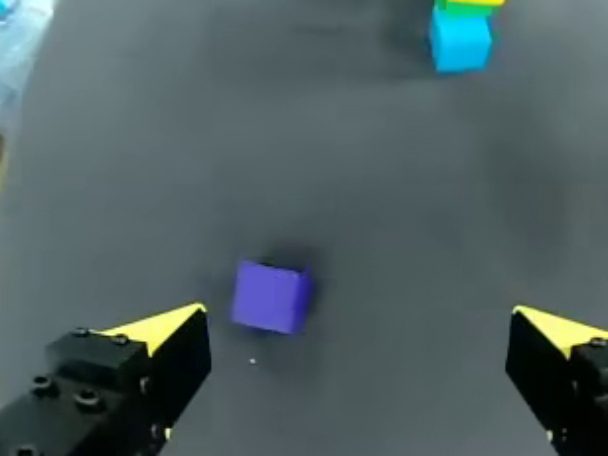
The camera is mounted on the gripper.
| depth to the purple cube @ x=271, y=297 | 199 millimeters |
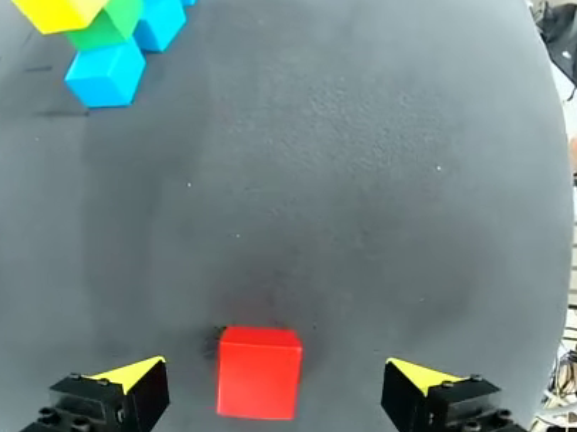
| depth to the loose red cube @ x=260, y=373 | 96 millimeters |
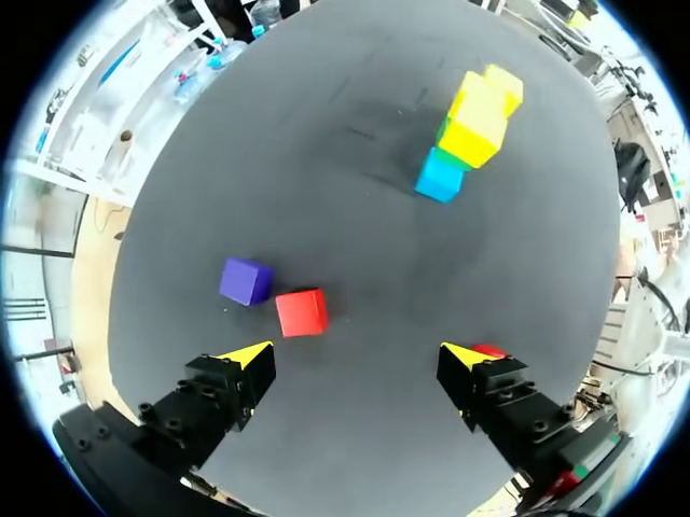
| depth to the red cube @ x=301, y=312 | 153 millimeters |
